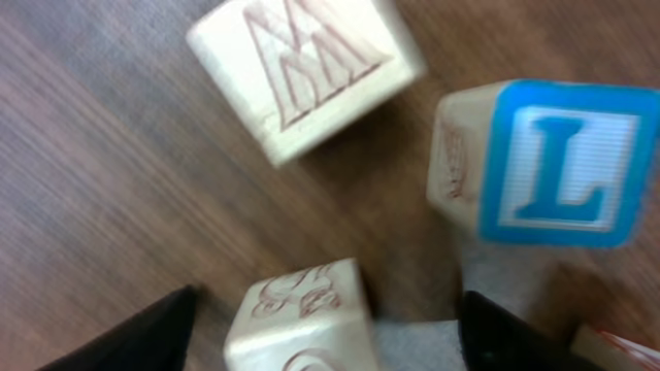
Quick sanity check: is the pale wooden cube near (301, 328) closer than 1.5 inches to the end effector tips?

yes

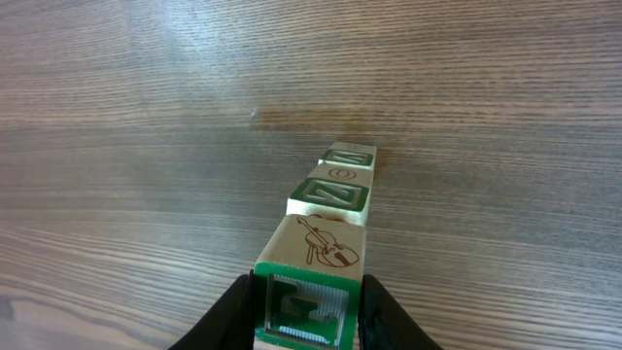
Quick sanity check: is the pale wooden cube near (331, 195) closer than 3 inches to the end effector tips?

yes

